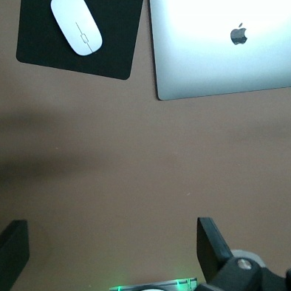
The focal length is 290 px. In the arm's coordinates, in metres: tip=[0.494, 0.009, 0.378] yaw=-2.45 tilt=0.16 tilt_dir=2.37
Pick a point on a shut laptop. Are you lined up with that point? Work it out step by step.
Shut laptop: at (237, 32)
Where the gripper would land: (123, 100)
Gap right in the image ≈ 0.205 m
Gap up in the image ≈ 0.119 m
Image right, in the arm's axes = (cos(yaw), sin(yaw)) = (cos(-2.45), sin(-2.45)) = (-0.770, -0.638)
Image up, in the arm's axes = (-sin(yaw), cos(yaw)) = (0.638, -0.770)
Move = gap right · image right + gap up · image up = 0.205 · (-0.770, -0.638) + 0.119 · (0.638, -0.770) = (-0.082, -0.222) m
New position = tip + move = (0.494, 0.009) + (-0.082, -0.222) = (0.412, -0.213) m
Length of the move = √((-0.082)² + (-0.222)²) = 0.237 m
Lined up (within 0.02 m)? 0.237 ≥ 0.02, so no
